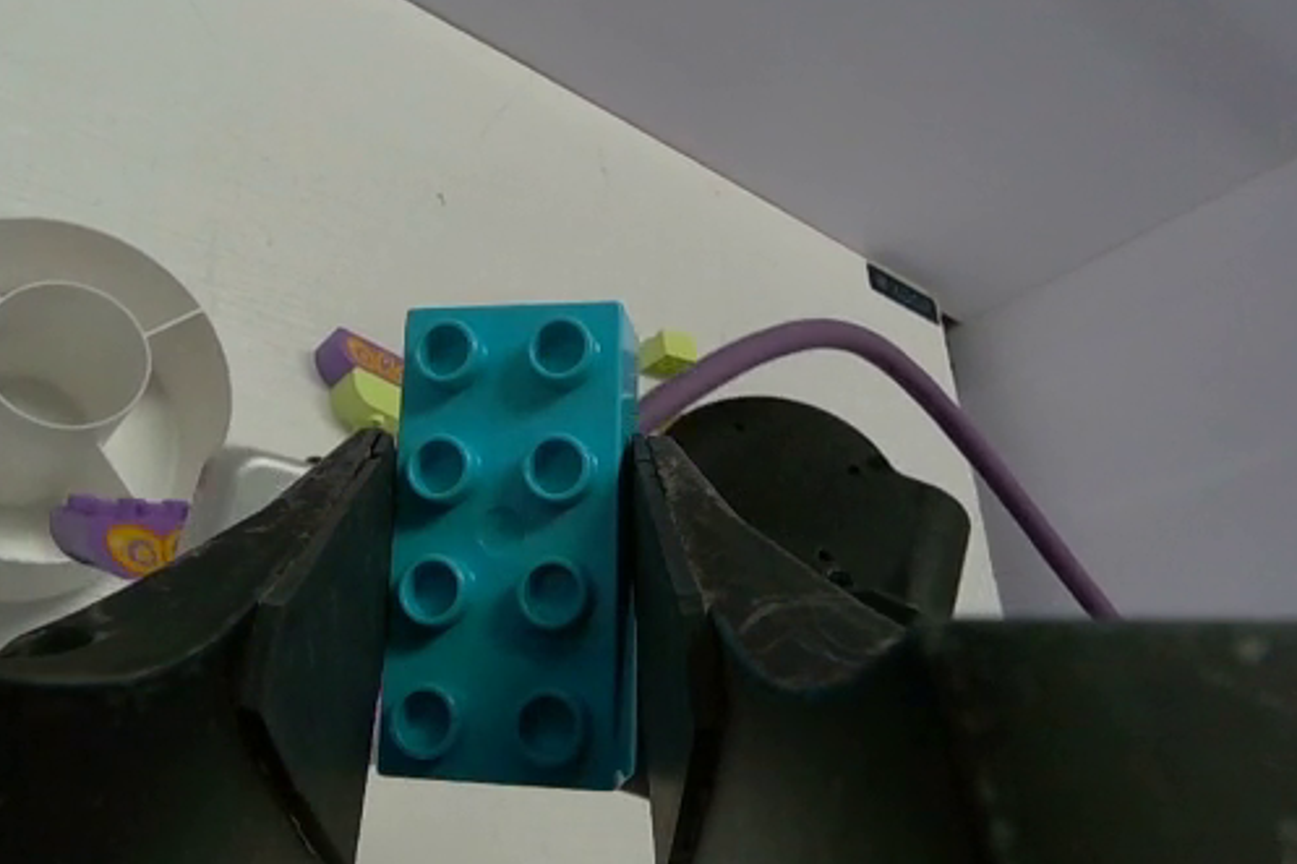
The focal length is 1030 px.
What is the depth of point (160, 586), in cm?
8.9
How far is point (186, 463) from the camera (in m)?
0.465
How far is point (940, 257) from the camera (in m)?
1.026
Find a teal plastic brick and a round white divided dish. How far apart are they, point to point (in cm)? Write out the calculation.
Teal plastic brick: pixel (510, 643), depth ≈ 13.0 cm
Round white divided dish: pixel (92, 385), depth ≈ 44.2 cm
Difference in the image plane ≈ 19.5 cm
Depth difference = 44.2 − 13.0 = 31.2 cm
Total distance = √(difference in the image plane² + depth difference²) = √(19.5² + 31.2²) = 36.8 cm
